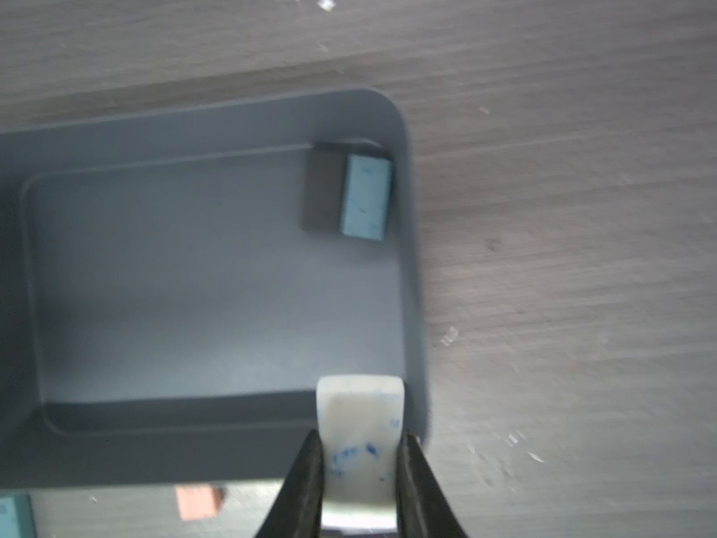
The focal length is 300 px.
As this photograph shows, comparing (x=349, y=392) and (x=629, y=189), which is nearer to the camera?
(x=349, y=392)

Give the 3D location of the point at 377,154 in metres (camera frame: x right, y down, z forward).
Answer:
(0.012, -0.065, 0.184)

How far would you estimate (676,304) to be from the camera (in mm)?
175

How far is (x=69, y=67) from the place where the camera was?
0.209 m

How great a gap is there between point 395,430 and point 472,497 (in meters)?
0.154

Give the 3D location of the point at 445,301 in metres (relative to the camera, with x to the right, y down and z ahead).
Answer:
(0.055, 0.019, 0.189)

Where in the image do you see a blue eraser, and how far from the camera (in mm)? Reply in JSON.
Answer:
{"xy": [366, 197], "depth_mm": 179}

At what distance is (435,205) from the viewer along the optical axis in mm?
188

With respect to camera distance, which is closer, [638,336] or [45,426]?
[638,336]

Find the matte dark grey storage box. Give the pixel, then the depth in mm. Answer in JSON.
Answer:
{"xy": [411, 289], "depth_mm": 182}

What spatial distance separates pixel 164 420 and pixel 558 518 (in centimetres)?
26.2

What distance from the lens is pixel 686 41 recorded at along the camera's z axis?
17.1 centimetres

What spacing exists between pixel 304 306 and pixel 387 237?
6.7 centimetres

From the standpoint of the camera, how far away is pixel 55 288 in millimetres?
214

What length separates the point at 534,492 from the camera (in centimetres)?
18.6

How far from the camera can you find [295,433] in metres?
0.193

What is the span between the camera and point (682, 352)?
175mm

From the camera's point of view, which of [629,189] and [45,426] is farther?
[45,426]

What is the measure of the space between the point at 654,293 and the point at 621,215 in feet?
0.158
